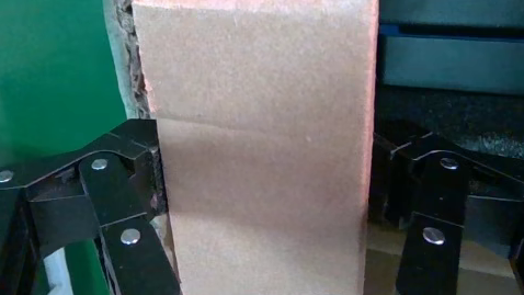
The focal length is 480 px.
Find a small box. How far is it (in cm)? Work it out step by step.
Pixel: (257, 90)
Edge pixels: (144, 74), (374, 60)
Span in pixels = sqrt((374 - 144)**2 + (74 - 60)**2) = 230 px
Actual span ~ 5.8 cm
Depth = focal length * actual span / span in pixels = 480 * 5.8 / 230 = 12.1 cm
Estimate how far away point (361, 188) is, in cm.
12.0
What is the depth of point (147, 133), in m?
0.142
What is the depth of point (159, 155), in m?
0.136
